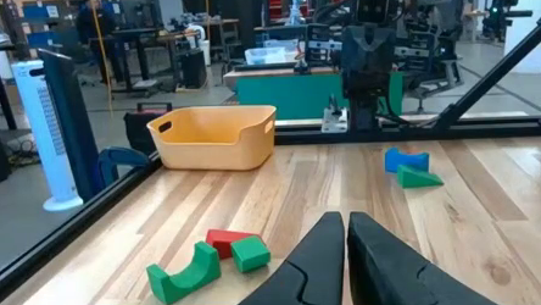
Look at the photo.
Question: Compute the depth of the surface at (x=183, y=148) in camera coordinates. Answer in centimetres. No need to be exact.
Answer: 67 cm

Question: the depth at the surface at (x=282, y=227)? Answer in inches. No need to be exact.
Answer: 19 in

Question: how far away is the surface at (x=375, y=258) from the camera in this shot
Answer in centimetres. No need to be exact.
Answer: 8 cm

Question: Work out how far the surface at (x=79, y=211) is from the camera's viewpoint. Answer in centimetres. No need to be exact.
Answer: 53 cm

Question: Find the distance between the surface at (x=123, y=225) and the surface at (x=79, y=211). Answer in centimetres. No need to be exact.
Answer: 6 cm

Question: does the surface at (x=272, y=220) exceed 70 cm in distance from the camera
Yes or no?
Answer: no

